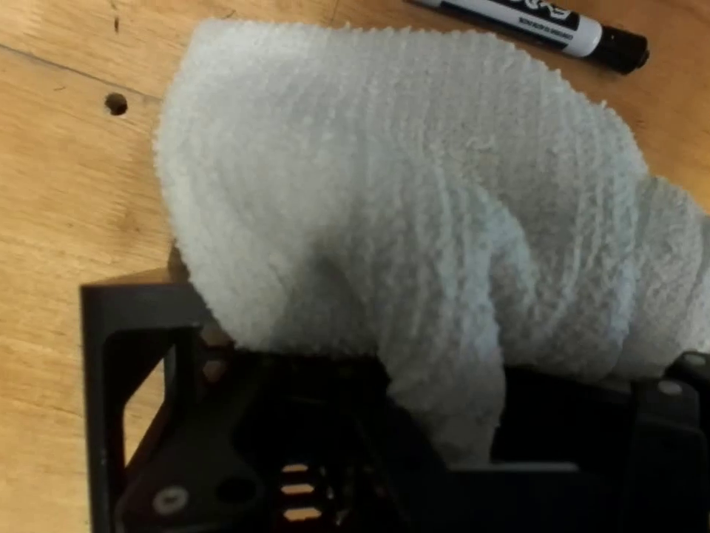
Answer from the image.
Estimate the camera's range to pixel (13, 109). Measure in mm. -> I'd estimate 228 mm.
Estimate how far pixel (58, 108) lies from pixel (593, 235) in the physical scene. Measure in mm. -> roughly 220 mm
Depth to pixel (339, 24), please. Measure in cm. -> Maybe 25.0 cm.
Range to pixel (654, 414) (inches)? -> Close to 4.1 in.
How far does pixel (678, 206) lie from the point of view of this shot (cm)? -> Roughly 14.5 cm.
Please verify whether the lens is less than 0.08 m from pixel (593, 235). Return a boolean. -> False
